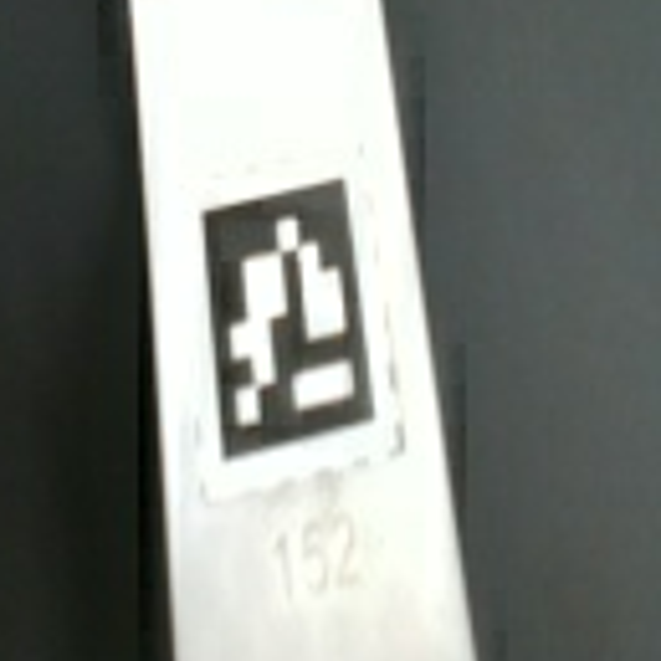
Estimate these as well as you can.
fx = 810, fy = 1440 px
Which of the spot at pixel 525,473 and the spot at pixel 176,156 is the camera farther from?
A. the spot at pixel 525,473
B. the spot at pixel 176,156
A.
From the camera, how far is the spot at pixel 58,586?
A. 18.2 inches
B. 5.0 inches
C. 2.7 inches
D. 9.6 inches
B.
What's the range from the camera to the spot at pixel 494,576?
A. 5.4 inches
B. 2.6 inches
A.
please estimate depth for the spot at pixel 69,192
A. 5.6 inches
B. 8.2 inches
A.
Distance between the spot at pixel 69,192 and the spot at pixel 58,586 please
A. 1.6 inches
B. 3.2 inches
A.
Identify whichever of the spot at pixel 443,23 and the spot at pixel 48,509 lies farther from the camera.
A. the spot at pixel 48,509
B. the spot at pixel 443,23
B.
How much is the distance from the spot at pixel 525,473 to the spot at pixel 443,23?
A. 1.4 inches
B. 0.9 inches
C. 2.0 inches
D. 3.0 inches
C.
